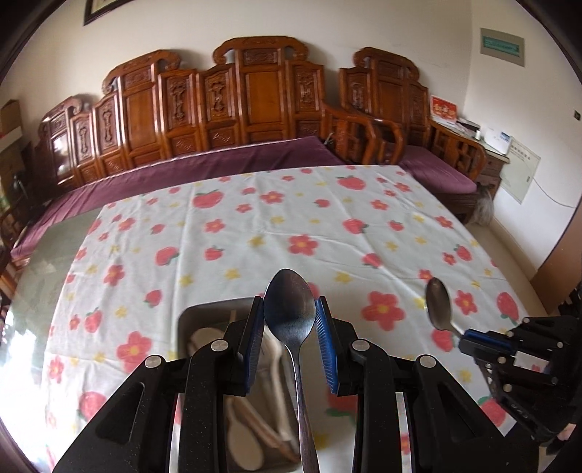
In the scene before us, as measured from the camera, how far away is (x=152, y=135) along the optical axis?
0.959 m

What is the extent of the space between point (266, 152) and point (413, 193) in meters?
0.708

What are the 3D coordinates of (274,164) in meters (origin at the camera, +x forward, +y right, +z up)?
(0.904, -0.070, 0.352)

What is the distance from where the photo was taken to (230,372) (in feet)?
0.229

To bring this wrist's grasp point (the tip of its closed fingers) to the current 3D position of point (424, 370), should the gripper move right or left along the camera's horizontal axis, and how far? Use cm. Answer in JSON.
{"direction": "right", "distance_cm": 4.7}

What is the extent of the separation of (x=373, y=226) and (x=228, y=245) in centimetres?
29.8

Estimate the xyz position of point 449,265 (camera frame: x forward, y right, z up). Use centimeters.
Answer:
(37.5, 32.7, -3.6)

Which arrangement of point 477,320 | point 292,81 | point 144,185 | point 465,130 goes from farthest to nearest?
point 465,130 → point 292,81 → point 144,185 → point 477,320

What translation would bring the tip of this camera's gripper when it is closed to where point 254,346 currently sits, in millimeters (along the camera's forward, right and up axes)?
(-43, -15, -7)

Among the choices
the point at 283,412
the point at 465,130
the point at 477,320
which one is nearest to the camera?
the point at 283,412

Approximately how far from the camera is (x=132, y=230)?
0.440 metres

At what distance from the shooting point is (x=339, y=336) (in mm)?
89

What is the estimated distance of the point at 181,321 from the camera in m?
0.241

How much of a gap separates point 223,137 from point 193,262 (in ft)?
3.150

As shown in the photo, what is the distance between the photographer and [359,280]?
352 millimetres

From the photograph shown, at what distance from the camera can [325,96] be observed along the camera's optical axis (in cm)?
105.3

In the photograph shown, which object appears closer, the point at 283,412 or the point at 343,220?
the point at 283,412

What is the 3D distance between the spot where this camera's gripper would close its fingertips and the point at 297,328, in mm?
18

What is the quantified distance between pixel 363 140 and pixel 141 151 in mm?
1173

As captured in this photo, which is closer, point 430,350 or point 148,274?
point 430,350

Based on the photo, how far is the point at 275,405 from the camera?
0.214 meters

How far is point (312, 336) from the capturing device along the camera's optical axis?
28.6 cm

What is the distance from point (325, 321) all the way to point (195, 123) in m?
1.254

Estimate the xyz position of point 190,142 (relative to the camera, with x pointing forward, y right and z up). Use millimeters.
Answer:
(1045, -551, 578)

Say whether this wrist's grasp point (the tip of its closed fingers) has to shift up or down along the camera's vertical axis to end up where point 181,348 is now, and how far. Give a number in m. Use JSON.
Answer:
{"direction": "down", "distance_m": 0.084}

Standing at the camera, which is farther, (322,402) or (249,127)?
(249,127)

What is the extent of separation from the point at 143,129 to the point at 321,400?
140.1 centimetres
